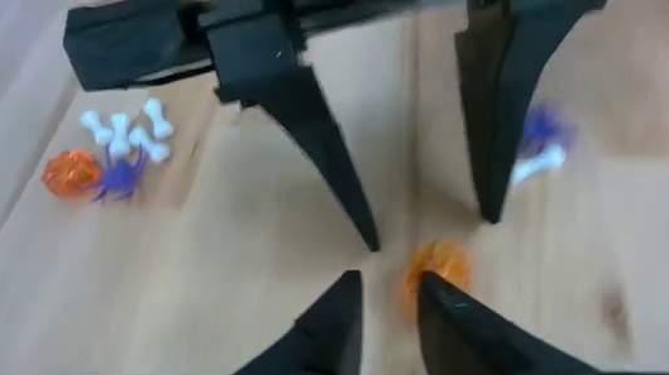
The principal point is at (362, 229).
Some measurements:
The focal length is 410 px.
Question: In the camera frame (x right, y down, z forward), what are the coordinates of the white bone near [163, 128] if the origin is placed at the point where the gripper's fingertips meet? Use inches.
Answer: -4.2, -2.6, 3.7

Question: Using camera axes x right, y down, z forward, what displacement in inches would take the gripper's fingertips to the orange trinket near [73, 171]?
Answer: -5.6, -1.7, 3.2

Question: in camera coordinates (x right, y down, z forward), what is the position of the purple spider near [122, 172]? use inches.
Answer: -4.4, -1.0, 7.6

